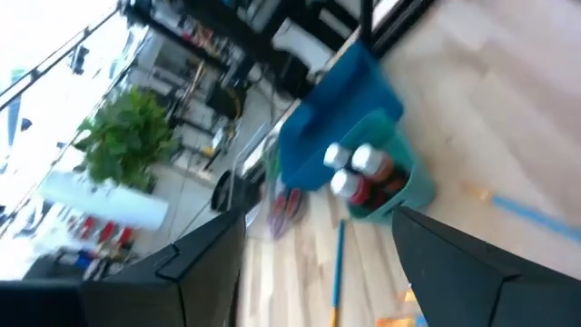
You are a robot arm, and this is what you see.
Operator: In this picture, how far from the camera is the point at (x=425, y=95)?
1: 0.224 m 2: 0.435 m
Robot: 2
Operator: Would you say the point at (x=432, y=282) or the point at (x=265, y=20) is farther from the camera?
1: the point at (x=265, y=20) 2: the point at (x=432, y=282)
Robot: 1
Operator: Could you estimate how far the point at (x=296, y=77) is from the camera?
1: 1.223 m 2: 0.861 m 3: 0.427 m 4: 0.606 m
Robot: 4
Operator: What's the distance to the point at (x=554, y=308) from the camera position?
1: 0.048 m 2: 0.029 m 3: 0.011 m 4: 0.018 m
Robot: 1
